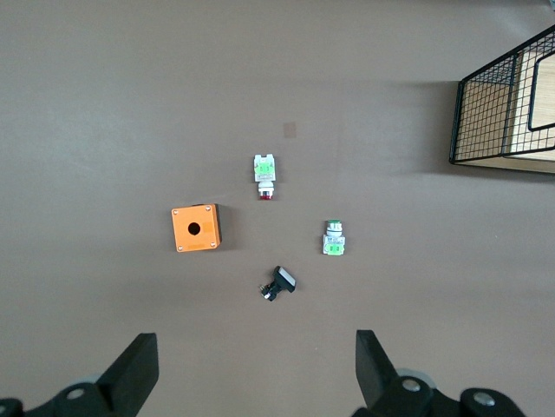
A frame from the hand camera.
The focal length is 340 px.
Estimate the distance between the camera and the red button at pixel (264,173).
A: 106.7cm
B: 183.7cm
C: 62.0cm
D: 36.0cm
C
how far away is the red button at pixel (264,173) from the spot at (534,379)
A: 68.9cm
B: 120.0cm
A
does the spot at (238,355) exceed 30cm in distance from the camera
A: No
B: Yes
B
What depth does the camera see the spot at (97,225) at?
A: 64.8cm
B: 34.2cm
A
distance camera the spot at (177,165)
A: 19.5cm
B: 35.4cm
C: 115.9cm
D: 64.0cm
D
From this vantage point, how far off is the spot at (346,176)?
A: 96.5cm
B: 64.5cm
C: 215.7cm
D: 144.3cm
B
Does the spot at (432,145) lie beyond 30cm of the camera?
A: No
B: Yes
B
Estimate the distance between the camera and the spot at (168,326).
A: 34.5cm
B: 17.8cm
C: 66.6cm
C
